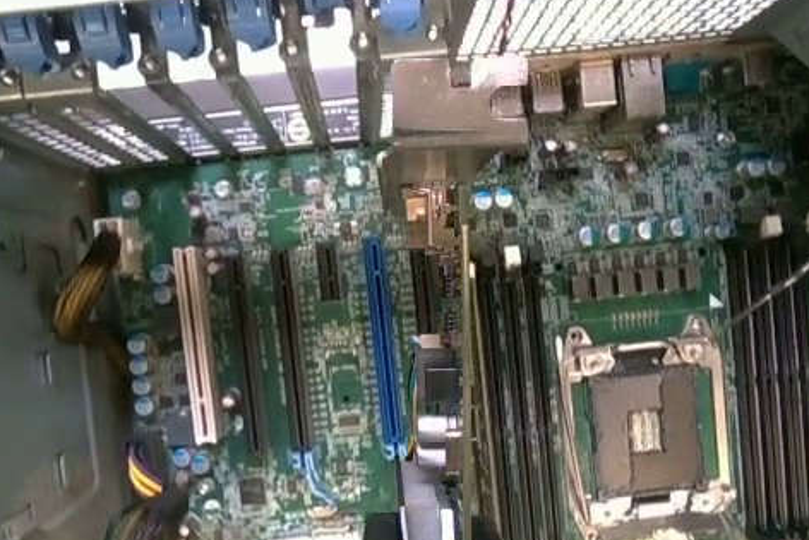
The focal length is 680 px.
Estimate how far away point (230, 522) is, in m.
0.310
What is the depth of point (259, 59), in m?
0.195
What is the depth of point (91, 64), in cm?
19.1
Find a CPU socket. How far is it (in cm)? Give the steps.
Location: (638, 391)
Opposite edges: (638, 341), (654, 517)
Size in the image = √((654 - 638)² + (517 - 341)²) = 177 px
True size ≈ 8.1 cm
Depth = focal length × true size / size in the image = 680 × 8.1 / 177 = 31.1 cm
